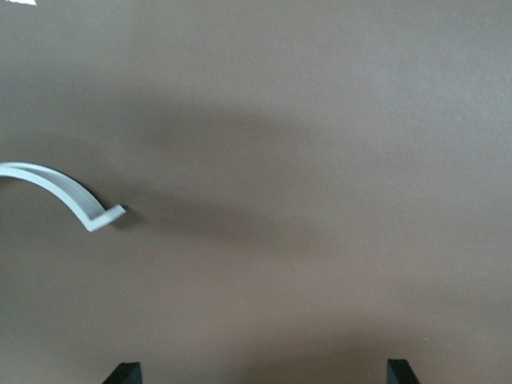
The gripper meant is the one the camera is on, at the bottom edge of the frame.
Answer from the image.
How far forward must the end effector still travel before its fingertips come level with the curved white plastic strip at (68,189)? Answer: 182mm along the approach axis.
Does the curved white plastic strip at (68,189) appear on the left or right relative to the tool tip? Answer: The curved white plastic strip at (68,189)? left.
